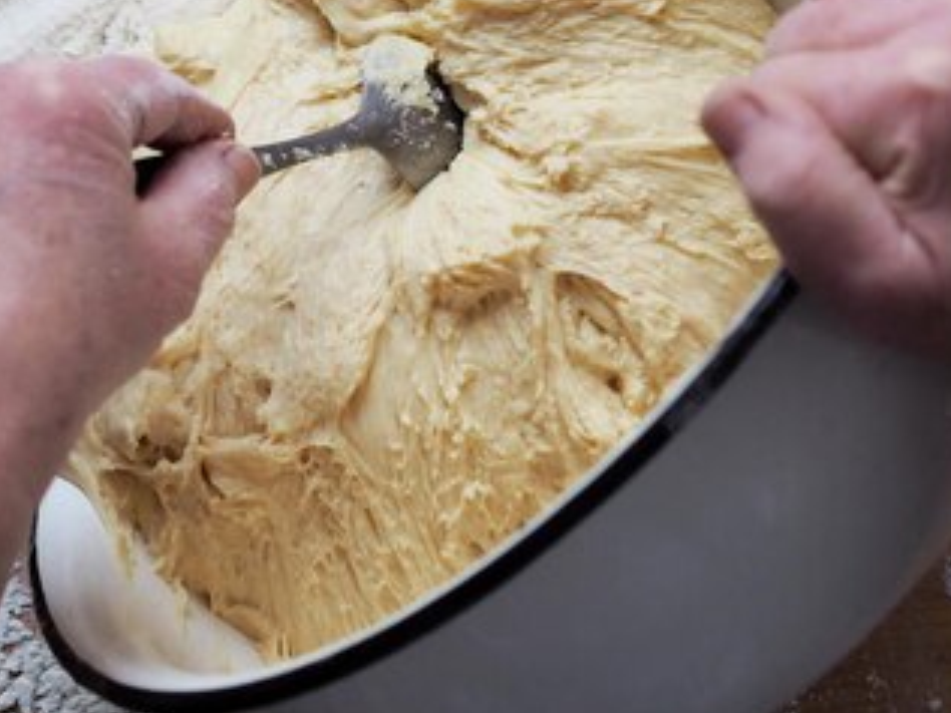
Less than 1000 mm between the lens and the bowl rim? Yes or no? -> yes
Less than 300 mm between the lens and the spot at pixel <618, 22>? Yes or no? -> no
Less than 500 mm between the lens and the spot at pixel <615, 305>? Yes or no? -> no
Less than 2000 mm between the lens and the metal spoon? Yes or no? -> yes
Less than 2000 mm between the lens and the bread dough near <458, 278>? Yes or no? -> yes
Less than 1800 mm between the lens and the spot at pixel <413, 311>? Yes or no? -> yes
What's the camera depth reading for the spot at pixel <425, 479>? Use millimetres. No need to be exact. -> Maybe 786 mm.
